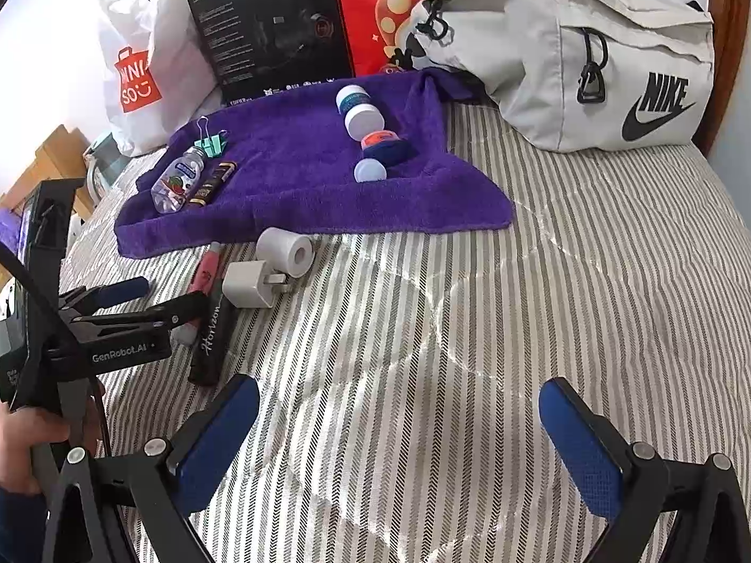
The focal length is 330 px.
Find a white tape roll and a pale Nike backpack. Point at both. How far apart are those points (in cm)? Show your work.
White tape roll: pixel (287, 251), depth ≈ 20.0 cm
Pale Nike backpack: pixel (584, 63), depth ≈ 18.8 cm
Offset in the image plane ≈ 26.8 cm
Depth offset = 20.0 − 18.8 = 1.2 cm
Straight-line distance = √(offset in the image plane² + depth offset²) = √(26.8² + 1.2²) = 26.8 cm
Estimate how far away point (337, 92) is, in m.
0.328
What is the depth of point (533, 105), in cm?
23.6
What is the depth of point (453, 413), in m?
0.160
